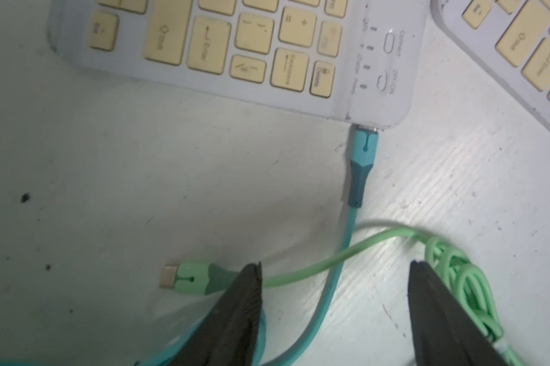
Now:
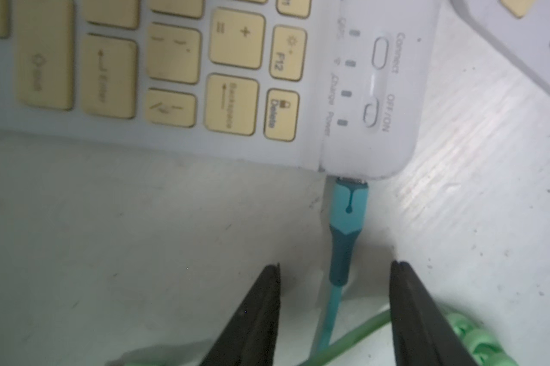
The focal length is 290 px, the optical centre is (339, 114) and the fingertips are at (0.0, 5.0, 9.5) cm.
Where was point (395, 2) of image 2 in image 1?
[399, 12]
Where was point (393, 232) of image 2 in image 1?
[394, 173]
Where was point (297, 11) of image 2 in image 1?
[337, 13]
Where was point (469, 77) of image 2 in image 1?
[445, 66]
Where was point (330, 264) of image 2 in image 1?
[349, 191]
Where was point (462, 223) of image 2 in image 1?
[442, 169]
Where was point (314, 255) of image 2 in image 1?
[337, 188]
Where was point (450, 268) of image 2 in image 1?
[434, 204]
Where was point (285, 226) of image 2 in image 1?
[317, 164]
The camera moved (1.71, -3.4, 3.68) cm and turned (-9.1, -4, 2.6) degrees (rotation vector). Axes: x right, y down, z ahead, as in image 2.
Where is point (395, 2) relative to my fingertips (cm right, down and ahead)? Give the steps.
Match in image 1: (399, 12)
Lens distortion: small
Without the rotation = (399, 12) rotated by (9.1, 4, -2.6) degrees = (420, -49)
Shift in y = -49 - 2 = -51 px
Pixels from centre = -49 - 114 = -163 px
Depth = (focal length * move down - pixels from centre * move ahead) / shift = (290 * (-3.4) - (-163) * 3.68) / (-51) = (-986 - (-599.84)) / (-51) = -386.16 / (-51) = 7.6 cm
Right of the camera = (x - centre x) * depth / focal length = (395 - 339) * 7.6 / 290 = 1.5 cm
Down from the camera = (y - centre y) * depth / focal length = (2 - 114) * 7.6 / 290 = -2.9 cm
Offset = (right, down, depth) - fingertips = (1.5, -2.9, 7.6) - (0.0, 5.0, 9.5) = (1.5, -7.9, -1.9) cm
Between the fingers? no
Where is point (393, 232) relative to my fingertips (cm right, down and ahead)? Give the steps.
Match in image 1: (394, 173)
Lens distortion: small
Without the rotation = (394, 173) rotated by (9.1, 4, -2.6) degrees = (416, 124)
Shift in y = 124 - 232 = -108 px
Pixels from centre = 124 - 114 = 10 px
Depth = (focal length * move down - pixels from centre * move ahead) / shift = (290 * (-3.4) - 10 * 3.68) / (-108) = (-986 - 36.8) / (-108) = -1022.8 / (-108) = 9.5 cm
Right of the camera ≈ 1.8 cm
Down from the camera ≈ 3.6 cm
Offset = (right, down, depth) - fingertips = (1.8, 3.6, 9.5) - (0.0, 5.0, 9.5) = (1.8, -1.4, 0.0) cm
Between the fingers? maybe
